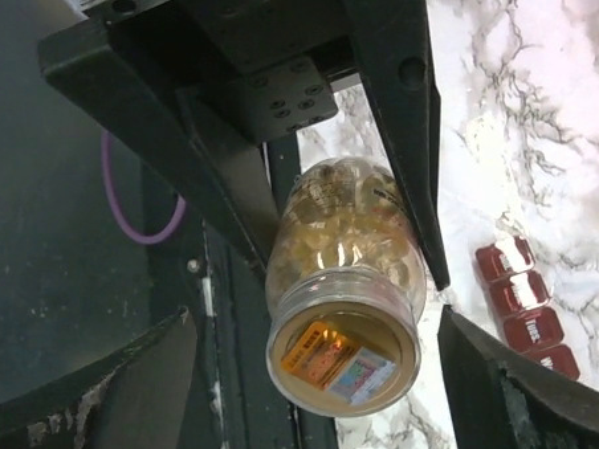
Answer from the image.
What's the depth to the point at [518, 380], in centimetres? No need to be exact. 9 centimetres
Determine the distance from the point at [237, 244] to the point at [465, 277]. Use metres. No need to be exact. 0.28 metres
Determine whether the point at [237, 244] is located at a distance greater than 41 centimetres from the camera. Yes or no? No
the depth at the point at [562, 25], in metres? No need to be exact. 0.44 metres
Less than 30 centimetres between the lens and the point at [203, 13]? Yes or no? Yes
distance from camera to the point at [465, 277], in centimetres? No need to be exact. 41 centimetres
